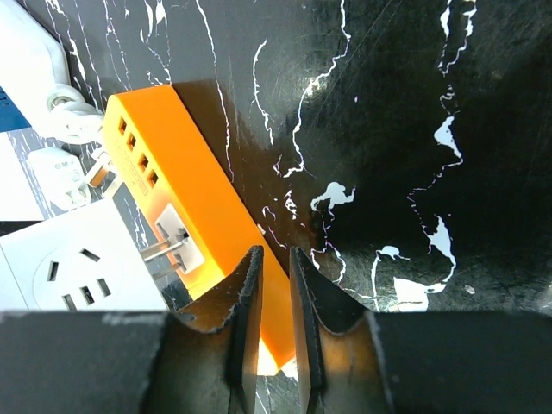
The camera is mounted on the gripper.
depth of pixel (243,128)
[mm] Maybe 154 millimeters.
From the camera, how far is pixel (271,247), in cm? Somewhere near 17.4 centimeters.
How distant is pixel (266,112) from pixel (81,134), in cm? 17.1 centimeters or so.
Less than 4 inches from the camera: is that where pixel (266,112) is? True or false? false
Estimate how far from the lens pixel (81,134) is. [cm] Roughly 24.2 centimeters from the viewpoint.
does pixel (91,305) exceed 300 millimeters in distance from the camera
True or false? false
